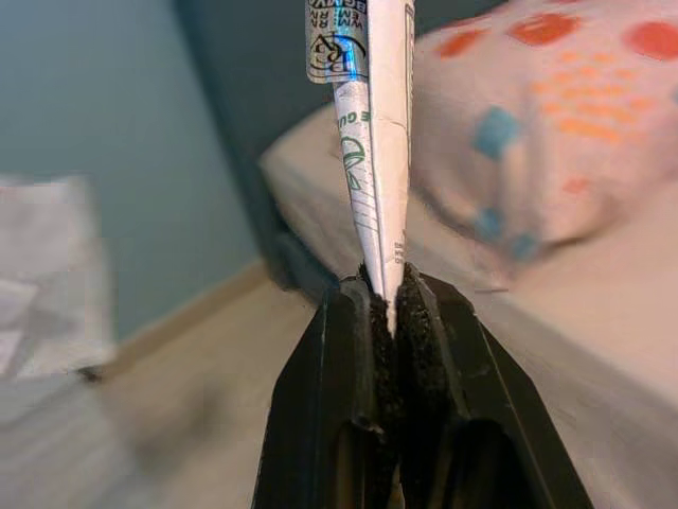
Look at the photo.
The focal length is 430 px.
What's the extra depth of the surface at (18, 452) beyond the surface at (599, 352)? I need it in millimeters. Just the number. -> 524
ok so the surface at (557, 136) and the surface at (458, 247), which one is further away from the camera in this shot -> surface at (458, 247)
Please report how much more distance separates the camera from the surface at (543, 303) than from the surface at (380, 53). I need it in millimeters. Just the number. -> 321
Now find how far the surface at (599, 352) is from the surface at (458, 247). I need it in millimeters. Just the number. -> 173
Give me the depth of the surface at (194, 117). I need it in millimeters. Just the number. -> 811
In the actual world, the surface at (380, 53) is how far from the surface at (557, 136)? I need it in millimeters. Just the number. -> 359
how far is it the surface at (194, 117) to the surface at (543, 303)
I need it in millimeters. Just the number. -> 684
